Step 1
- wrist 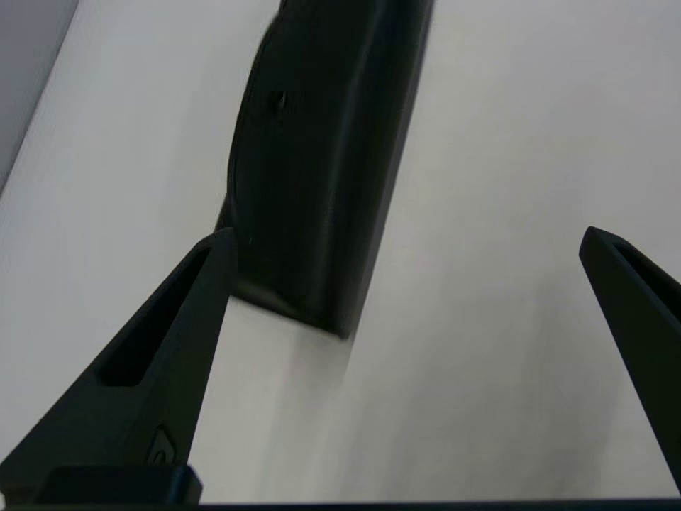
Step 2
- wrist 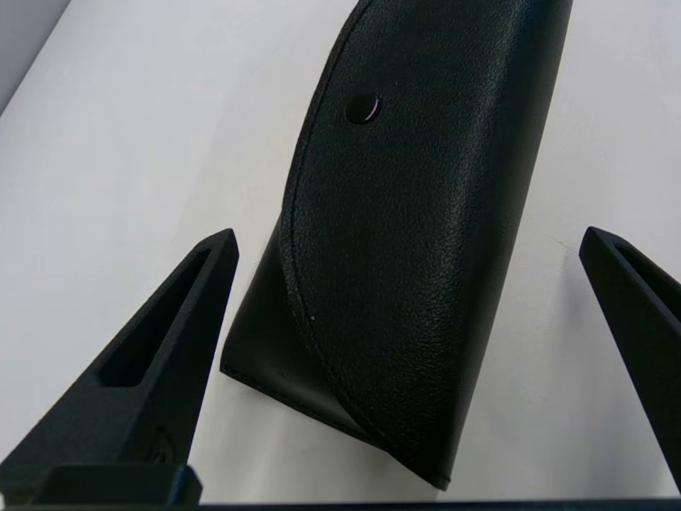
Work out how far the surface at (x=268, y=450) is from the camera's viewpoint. Around 143 millimeters
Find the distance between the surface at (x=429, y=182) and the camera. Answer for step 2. Around 118 millimeters
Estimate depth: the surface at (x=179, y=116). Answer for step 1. Around 242 millimeters
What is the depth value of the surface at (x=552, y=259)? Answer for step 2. Around 146 millimeters
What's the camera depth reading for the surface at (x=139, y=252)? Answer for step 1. Around 232 millimeters
